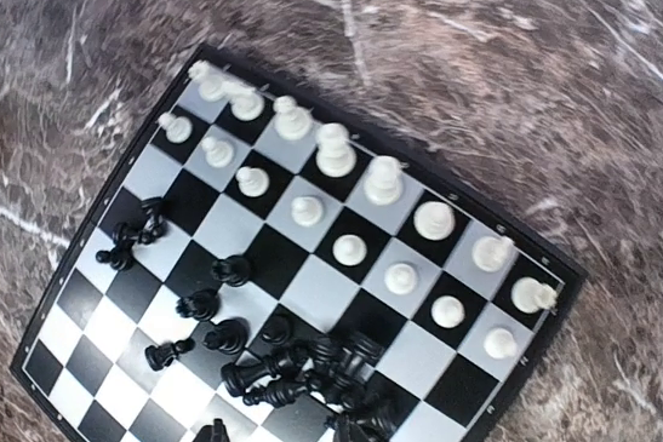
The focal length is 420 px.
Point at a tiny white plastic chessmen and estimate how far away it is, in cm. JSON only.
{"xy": [433, 218], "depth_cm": 20.1}
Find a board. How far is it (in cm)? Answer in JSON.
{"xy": [129, 415], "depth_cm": 23.4}
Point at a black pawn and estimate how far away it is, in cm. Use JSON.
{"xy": [161, 355], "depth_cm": 22.4}
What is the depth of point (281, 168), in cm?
23.2
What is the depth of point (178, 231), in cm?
24.2
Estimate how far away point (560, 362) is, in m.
0.198
